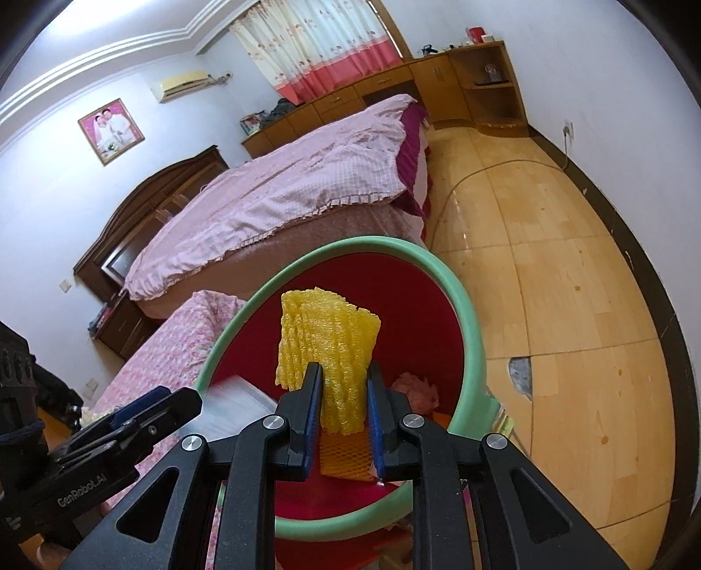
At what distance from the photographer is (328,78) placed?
233.5 cm

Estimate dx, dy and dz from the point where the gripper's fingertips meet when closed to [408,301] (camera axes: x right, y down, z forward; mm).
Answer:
(58, -35, 119)

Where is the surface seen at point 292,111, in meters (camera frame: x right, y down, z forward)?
(-0.594, -2.167, 2.525)

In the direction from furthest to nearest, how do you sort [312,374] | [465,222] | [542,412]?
1. [465,222]
2. [542,412]
3. [312,374]

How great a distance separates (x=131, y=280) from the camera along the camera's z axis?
4.962ft

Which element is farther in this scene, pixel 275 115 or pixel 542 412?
pixel 275 115

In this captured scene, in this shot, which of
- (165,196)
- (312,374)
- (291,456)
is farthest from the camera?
(165,196)

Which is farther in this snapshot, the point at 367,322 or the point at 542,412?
the point at 542,412

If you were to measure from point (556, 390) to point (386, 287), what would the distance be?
24.45 inches

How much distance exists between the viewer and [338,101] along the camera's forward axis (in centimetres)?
233.8

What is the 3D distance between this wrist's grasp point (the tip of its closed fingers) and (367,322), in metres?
0.028

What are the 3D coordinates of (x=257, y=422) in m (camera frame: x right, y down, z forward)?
(-0.028, 0.039, 0.078)

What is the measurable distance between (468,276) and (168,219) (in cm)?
242.7

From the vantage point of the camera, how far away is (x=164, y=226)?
1910mm

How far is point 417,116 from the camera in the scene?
5.044ft

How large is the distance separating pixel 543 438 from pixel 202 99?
411.4cm

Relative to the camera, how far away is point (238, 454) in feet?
0.207

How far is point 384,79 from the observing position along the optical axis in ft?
6.676

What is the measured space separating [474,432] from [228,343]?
0.770 ft

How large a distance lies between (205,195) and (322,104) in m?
1.604

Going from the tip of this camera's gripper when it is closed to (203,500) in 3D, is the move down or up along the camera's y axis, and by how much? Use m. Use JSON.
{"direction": "down", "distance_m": 0.020}

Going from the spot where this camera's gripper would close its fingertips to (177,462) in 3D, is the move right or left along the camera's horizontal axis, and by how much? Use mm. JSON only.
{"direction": "left", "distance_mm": 48}

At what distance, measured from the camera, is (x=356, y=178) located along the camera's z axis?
2.088 ft

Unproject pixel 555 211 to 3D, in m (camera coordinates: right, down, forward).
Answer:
(0.957, -0.403, 0.903)

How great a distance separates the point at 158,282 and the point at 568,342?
1.830 meters

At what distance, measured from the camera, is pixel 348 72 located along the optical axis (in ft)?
7.442

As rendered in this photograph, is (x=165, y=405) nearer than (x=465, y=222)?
Yes
